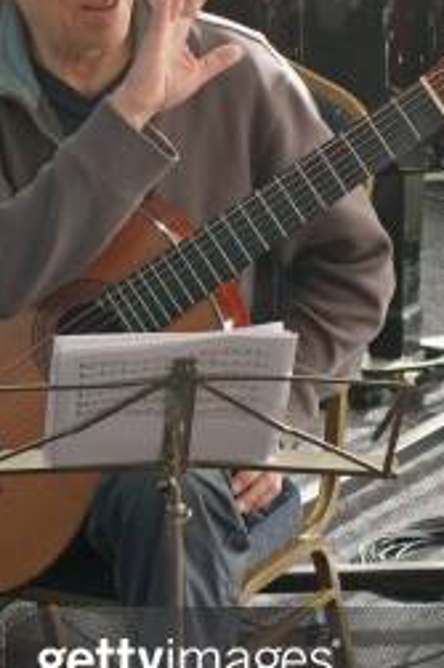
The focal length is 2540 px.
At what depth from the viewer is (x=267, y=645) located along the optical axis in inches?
124

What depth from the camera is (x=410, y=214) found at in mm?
4367

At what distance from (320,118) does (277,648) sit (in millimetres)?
713

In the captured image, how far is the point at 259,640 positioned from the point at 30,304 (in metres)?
0.52

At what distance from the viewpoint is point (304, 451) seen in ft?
8.44

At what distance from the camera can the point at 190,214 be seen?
118 inches

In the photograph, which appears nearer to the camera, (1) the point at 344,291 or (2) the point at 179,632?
(2) the point at 179,632

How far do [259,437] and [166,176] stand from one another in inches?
21.3

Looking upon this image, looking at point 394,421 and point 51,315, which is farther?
point 51,315

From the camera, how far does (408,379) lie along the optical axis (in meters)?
2.55

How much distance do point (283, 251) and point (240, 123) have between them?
0.56 feet

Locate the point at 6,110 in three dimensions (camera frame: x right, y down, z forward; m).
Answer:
(-0.26, -0.26, 3.02)

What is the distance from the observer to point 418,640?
148 inches

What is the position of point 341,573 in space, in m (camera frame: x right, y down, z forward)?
(0.17, 0.34, 3.66)

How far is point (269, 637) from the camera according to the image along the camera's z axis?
310cm

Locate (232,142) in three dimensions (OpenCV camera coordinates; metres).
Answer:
(0.01, -0.23, 3.02)

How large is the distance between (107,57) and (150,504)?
55 cm

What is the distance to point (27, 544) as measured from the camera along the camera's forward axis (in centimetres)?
291

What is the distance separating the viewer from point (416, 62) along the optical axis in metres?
3.69

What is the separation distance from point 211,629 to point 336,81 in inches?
42.4

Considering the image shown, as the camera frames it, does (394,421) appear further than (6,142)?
No
